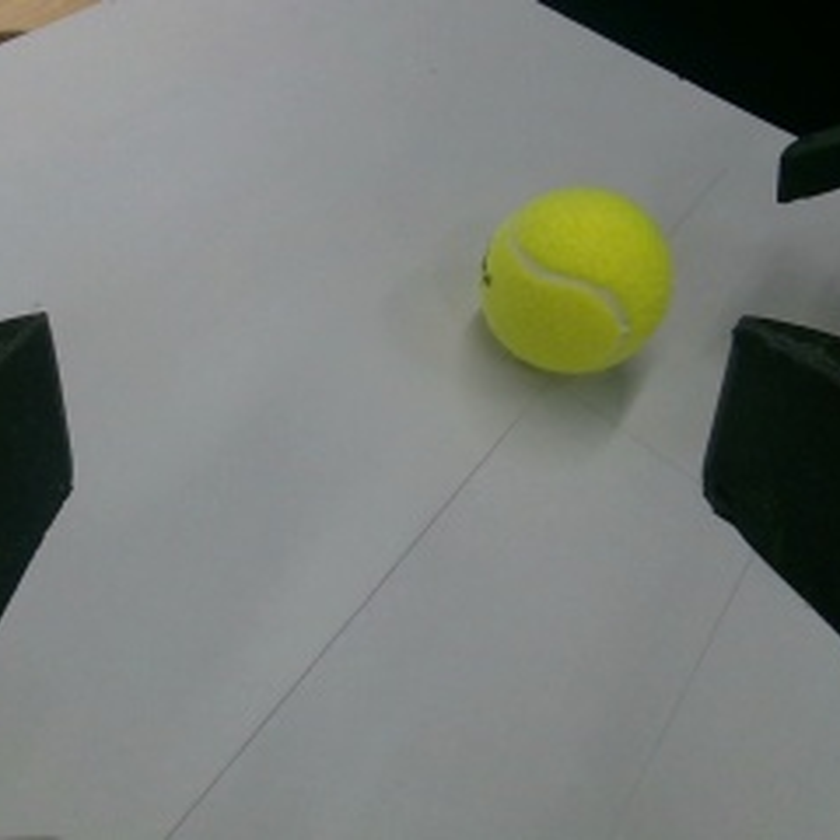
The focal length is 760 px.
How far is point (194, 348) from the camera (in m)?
0.277
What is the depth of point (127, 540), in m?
0.233
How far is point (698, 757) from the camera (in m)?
0.223
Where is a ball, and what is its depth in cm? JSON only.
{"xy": [575, 278], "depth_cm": 24.8}
